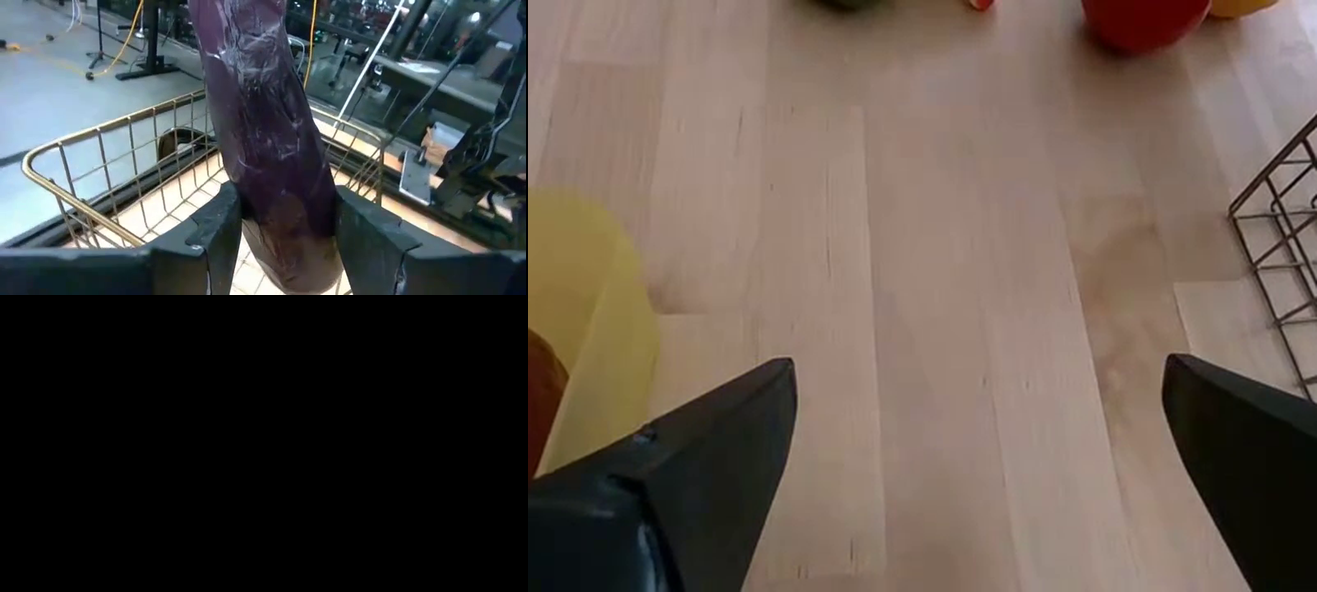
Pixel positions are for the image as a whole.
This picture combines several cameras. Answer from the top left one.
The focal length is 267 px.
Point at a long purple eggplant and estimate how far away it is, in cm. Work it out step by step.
Position in the image: (267, 140)
Opposite edges: (222, 155), (318, 130)
Apparent size = sqrt((318 - 222)^2 + (155 - 130)^2) = 99 px
Actual size: about 3.5 cm
Depth = focal length * actual size / apparent size = 267 * 3.5 / 99 = 9.4 cm
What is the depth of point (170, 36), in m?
3.578
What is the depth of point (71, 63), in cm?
238.9
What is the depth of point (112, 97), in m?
2.079
